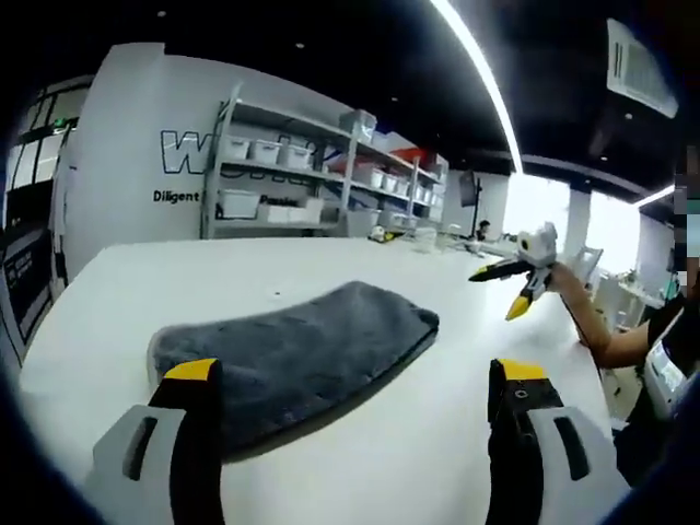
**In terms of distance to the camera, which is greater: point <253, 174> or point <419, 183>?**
point <419, 183>

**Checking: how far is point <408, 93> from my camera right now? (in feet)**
9.2

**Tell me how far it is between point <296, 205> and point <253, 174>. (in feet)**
2.4

